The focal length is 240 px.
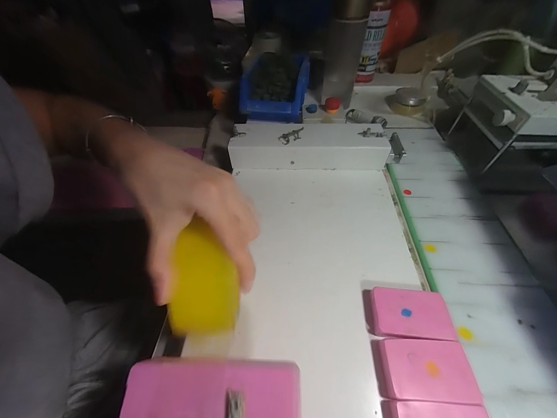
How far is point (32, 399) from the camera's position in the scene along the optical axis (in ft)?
0.551

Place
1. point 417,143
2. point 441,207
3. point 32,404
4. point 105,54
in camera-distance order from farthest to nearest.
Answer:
point 105,54, point 417,143, point 441,207, point 32,404

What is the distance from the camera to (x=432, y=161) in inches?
15.28

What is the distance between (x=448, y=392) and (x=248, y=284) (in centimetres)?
18.6

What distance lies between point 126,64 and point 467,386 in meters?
1.366

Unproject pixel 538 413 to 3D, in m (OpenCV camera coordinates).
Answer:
(0.210, 0.165, 0.190)

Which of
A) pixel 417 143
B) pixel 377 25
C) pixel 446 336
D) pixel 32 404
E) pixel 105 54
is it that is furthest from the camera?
pixel 105 54

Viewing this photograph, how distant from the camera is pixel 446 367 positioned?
20.3cm

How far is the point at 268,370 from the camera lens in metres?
0.146

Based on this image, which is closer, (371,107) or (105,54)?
(371,107)

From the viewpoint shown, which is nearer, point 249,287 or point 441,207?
point 249,287

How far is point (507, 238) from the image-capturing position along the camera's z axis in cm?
29.8

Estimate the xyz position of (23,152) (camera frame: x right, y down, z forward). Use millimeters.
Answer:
(-206, -46, 191)

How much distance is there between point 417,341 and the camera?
21.7 cm

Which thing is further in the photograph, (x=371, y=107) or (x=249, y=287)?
(x=371, y=107)

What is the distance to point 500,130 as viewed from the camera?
40.9 cm

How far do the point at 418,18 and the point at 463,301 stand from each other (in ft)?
2.338

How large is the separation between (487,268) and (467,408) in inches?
5.94

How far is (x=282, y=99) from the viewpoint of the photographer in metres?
0.473

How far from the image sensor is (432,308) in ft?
0.766

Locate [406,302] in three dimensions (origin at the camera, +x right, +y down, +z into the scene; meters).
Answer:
(0.129, 0.095, 0.239)

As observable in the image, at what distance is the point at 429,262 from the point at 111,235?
1.657 feet

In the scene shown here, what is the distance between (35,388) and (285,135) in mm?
371
